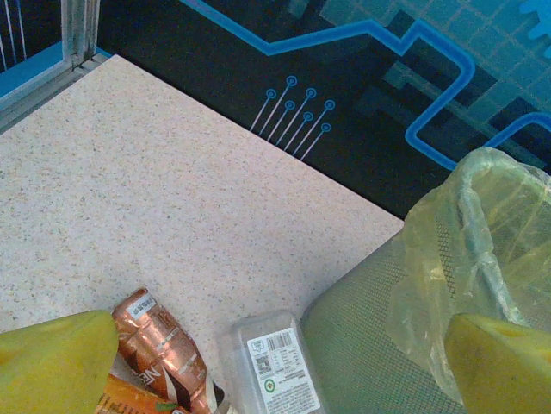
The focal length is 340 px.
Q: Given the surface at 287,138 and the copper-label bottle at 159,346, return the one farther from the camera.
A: the surface at 287,138
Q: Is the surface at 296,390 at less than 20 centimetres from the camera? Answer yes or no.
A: no
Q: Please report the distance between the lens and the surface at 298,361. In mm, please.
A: approximately 362 millimetres
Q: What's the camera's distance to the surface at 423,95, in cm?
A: approximately 50.7 centimetres
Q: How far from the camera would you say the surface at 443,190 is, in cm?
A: approximately 27.3 centimetres
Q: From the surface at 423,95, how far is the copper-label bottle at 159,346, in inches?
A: approximately 19.2 inches
